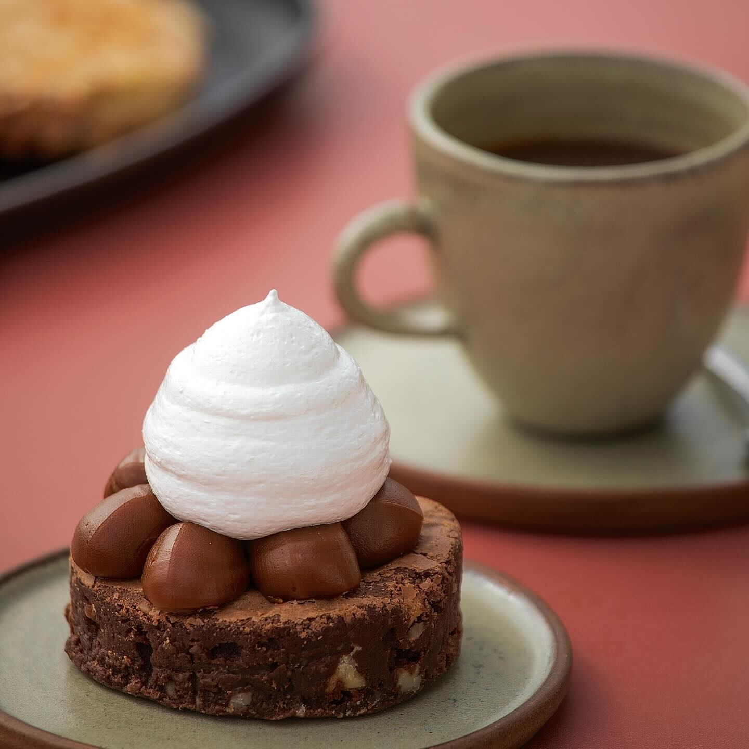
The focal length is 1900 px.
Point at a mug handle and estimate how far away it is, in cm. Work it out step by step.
Position in the image: (357, 251)
Edges: (371, 207), (400, 332)
Apparent size = √((400 − 371)² + (332 − 207)²) = 128 px
True size ≈ 3.4 cm
Distance from the camera = focal length × true size / apparent size = 1900 × 3.4 / 128 = 50.5 cm
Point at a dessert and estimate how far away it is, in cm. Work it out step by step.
Position in the image: (266, 541)
Edges: (245, 307), (281, 718)
Apparent size = √((281 − 245)² + (718 − 307)²) = 413 px
True size ≈ 8.3 cm
Distance from the camera = focal length × true size / apparent size = 1900 × 8.3 / 413 = 38.2 cm
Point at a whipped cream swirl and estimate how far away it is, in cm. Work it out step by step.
Position in the image: (265, 427)
Edges: (143, 437), (384, 418)
Apparent size = √((384 − 143)² + (437 − 418)²) = 242 px
True size ≈ 4.8 cm
Distance from the camera = focal length × true size / apparent size = 1900 × 4.8 / 242 = 37.7 cm
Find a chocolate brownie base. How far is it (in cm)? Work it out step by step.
Position in the image: (281, 640)
Edges: (74, 660), (457, 621)
Apparent size = √((457 − 74)² + (660 − 621)²) = 385 px
True size ≈ 7.7 cm
Distance from the camera = focal length × true size / apparent size = 1900 × 7.7 / 385 = 38.0 cm
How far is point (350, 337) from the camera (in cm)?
55.7
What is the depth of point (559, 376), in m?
0.490
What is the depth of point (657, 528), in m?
0.476
